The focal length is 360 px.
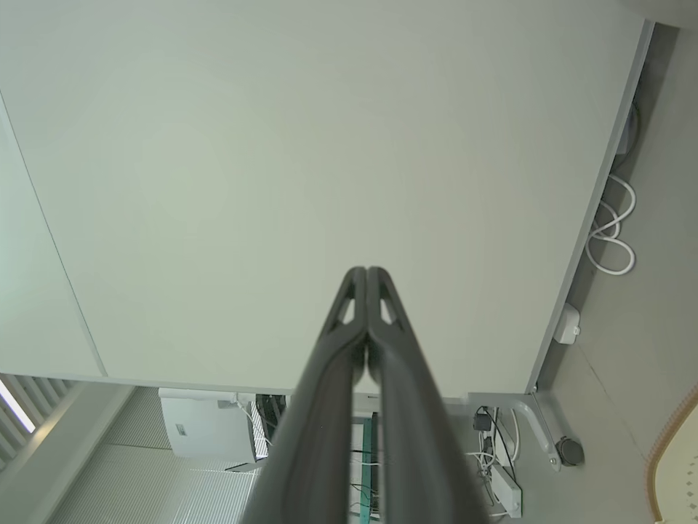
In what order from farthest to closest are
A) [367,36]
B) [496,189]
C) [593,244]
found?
1. [593,244]
2. [496,189]
3. [367,36]

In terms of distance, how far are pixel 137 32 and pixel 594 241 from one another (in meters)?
1.004

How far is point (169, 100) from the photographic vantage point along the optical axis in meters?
0.625

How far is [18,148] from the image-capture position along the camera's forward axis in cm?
67.1

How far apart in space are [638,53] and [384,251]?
58.3 cm

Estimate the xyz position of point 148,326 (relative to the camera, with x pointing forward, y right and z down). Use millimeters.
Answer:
(903, -495, 159)

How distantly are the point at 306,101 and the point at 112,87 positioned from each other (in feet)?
1.085

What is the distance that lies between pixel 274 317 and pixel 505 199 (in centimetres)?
58.9

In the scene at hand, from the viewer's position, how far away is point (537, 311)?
0.825 m

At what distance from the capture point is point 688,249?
1.754 feet

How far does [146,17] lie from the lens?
1.839 ft

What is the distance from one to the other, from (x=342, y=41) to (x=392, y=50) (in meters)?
0.086

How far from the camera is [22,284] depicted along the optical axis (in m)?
0.824

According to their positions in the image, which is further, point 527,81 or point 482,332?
point 482,332

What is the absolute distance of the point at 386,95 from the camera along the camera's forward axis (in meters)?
0.623

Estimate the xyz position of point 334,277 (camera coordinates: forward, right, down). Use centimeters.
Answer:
(81.2, -3.2, 3.5)

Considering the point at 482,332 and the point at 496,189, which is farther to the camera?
the point at 482,332

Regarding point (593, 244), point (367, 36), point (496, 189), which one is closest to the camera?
point (367, 36)

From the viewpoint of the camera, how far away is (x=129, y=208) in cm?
72.8

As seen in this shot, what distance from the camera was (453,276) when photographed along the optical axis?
79.4cm

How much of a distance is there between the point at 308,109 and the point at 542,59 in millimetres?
415

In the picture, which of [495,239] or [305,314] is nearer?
[495,239]

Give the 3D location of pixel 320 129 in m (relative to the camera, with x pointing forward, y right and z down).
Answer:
(0.652, -0.052, -0.243)
